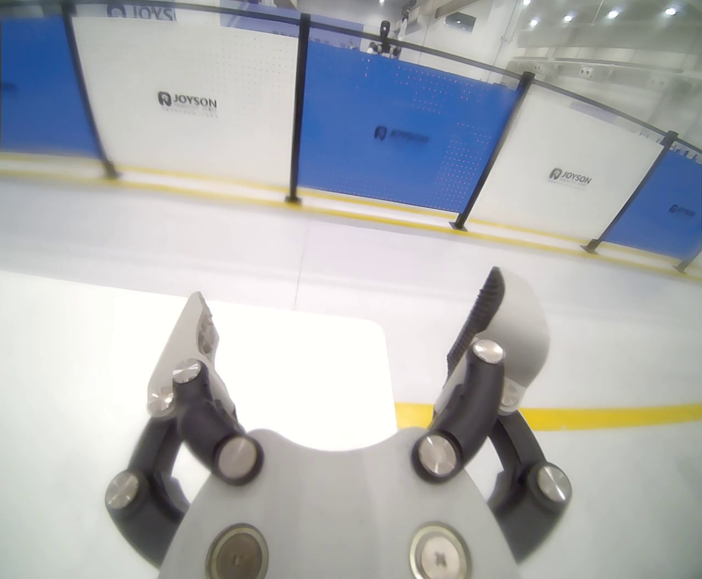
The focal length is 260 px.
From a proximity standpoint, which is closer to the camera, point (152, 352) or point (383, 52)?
point (152, 352)

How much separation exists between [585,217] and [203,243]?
3.11 m

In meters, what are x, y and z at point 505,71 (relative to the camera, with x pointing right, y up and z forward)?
(1.028, 1.342, 1.624)

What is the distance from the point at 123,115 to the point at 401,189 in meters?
2.07

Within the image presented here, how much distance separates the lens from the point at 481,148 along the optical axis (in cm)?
190.4

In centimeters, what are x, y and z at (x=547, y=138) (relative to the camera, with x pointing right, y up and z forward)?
(146.9, 102.3, 185.6)

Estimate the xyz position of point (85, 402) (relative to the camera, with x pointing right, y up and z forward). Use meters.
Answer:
(-0.331, -0.157, 0.311)

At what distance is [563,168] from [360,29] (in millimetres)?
1812

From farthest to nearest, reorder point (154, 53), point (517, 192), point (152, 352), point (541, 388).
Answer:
point (517, 192)
point (154, 53)
point (541, 388)
point (152, 352)

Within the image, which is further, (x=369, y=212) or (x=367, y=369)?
(x=369, y=212)

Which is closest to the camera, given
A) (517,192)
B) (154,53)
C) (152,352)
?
(152,352)

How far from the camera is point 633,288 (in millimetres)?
2007

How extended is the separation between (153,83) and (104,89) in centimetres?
36.6

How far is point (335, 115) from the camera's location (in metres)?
1.76

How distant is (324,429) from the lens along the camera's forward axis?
1.124ft

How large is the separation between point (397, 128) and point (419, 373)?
1599mm

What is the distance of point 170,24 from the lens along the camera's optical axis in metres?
1.42

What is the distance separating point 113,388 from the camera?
1.086 feet

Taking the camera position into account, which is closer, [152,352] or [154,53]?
[152,352]

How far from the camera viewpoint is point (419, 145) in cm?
188.7

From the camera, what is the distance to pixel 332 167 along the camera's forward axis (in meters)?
1.98

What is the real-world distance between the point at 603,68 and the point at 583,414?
2299 millimetres

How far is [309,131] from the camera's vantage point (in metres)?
1.82
